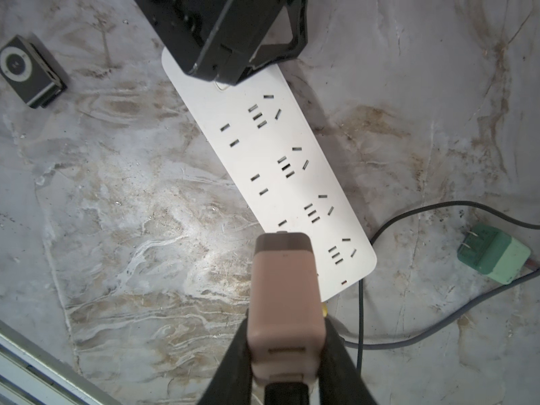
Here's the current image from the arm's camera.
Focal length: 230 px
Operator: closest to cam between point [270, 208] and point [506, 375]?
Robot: point [270, 208]
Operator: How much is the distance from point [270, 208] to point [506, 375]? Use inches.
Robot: 13.6
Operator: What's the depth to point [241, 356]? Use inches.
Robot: 2.9
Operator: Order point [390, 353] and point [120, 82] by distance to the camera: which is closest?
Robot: point [120, 82]
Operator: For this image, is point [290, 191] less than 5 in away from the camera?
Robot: No
